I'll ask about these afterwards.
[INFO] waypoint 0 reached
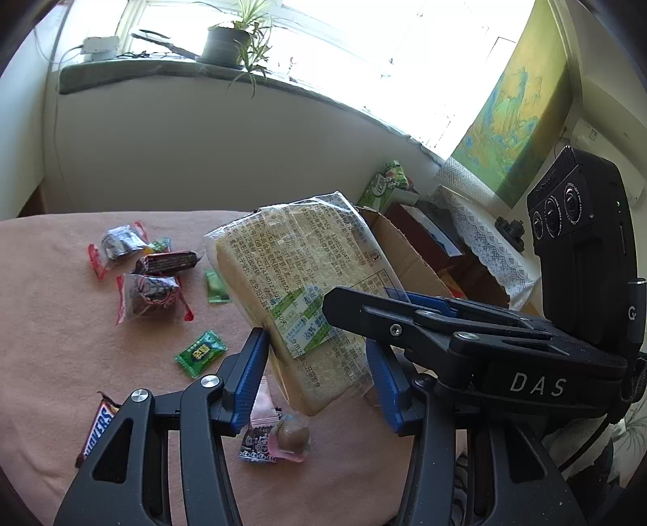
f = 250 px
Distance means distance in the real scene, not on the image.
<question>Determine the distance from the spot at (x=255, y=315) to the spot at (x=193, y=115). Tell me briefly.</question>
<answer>Looks like 64 cm.</answer>
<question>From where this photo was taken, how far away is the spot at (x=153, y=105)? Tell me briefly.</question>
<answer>42 cm, roughly.</answer>
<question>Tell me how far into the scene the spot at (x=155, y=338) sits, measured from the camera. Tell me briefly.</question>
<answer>18 cm from the camera.</answer>
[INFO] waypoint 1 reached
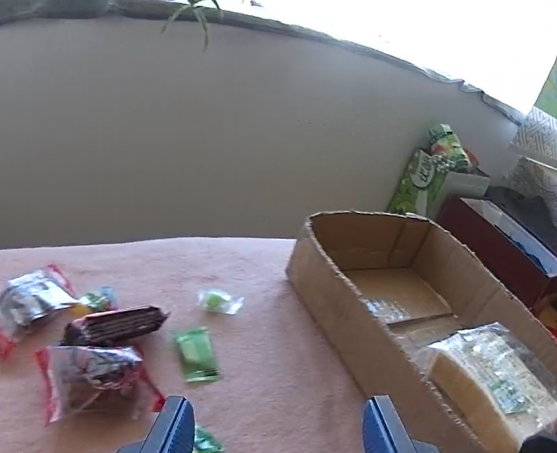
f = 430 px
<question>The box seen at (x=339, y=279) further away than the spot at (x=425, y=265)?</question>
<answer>nope</answer>
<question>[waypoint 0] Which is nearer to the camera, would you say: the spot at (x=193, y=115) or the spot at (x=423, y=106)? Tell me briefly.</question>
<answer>That's the spot at (x=193, y=115).</answer>
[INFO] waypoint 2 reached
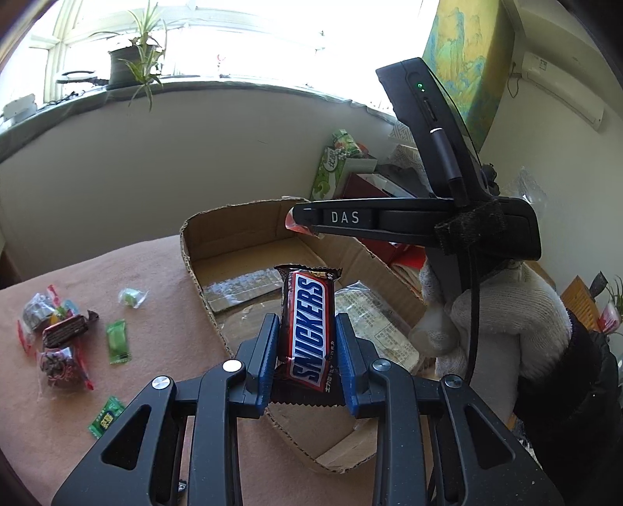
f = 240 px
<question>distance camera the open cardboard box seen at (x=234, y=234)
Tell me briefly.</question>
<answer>Depth: 28 cm.</answer>
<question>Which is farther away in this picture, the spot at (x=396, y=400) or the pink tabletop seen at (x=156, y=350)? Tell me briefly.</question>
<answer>The pink tabletop seen at (x=156, y=350) is farther.</answer>
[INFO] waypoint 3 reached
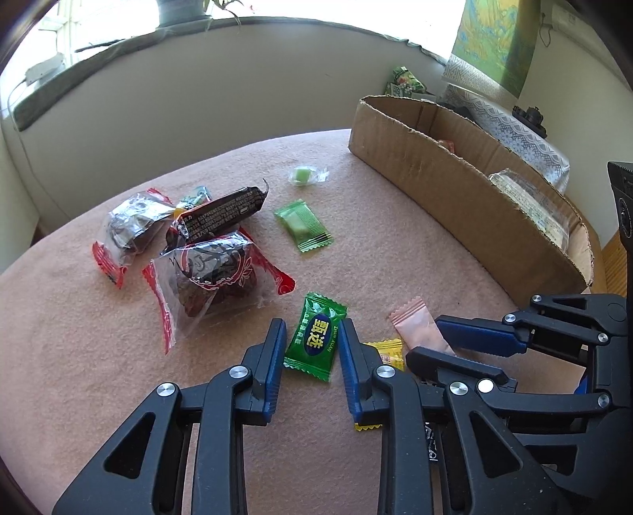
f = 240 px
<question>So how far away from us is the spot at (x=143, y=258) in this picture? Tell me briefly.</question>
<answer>Depth: 14 cm.</answer>
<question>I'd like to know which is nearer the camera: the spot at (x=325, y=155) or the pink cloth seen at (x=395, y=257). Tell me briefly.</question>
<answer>I'd say the pink cloth seen at (x=395, y=257).</answer>
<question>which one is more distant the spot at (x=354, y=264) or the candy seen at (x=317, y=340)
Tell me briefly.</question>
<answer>The spot at (x=354, y=264) is more distant.</answer>
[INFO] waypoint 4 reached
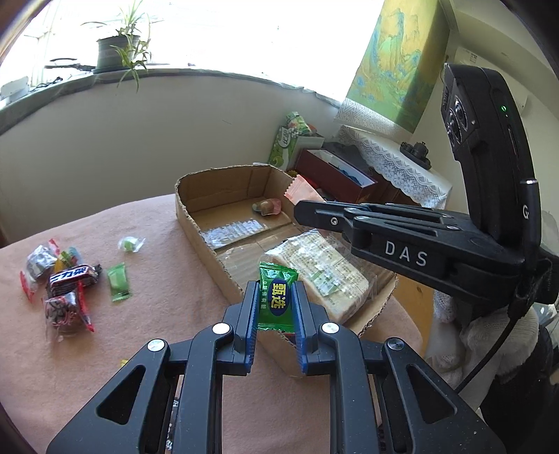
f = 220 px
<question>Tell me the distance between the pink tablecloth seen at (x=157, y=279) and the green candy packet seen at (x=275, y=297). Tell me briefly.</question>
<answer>Roughly 16 cm.</answer>
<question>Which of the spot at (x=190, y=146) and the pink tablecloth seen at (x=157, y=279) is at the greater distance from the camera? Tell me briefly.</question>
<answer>I'd go with the spot at (x=190, y=146).</answer>
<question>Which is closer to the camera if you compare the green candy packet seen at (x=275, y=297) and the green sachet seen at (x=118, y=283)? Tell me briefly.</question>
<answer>That would be the green candy packet.</answer>
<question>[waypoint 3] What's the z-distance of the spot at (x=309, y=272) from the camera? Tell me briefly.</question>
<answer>The camera is 15 cm from the spot at (x=309, y=272).</answer>
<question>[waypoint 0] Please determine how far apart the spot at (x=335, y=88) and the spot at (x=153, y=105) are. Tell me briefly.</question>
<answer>Just about 123 cm.</answer>
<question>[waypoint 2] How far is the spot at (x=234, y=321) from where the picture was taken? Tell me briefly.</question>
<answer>Roughly 22 cm.</answer>
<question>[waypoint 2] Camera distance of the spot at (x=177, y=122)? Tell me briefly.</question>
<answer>I'd say 48 cm.</answer>
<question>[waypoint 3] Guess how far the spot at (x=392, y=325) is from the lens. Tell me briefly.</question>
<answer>Roughly 13 cm.</answer>
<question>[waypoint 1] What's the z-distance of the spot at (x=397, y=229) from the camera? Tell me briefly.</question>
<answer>It's roughly 42 cm from the lens.</answer>
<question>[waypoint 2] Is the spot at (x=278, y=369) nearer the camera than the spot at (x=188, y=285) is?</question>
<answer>yep</answer>
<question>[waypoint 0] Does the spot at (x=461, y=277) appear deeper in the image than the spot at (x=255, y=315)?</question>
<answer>yep</answer>
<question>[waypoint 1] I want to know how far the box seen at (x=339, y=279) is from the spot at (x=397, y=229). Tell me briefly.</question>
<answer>They're about 15 cm apart.</answer>
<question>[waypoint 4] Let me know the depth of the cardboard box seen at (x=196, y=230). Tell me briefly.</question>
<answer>19 cm, roughly.</answer>
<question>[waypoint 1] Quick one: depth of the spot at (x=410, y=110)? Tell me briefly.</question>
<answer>Estimated at 93 cm.</answer>
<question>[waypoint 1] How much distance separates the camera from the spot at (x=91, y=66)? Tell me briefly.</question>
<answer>It's about 61 cm away.</answer>
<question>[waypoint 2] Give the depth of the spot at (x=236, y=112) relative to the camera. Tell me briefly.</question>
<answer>That's 56 cm.</answer>
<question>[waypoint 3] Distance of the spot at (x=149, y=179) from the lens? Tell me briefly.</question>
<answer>Maybe 51 cm.</answer>
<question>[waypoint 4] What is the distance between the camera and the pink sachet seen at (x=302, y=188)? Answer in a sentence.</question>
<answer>The camera is 17 cm from the pink sachet seen at (x=302, y=188).</answer>
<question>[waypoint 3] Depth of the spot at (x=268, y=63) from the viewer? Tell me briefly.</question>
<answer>About 46 cm from the camera.</answer>
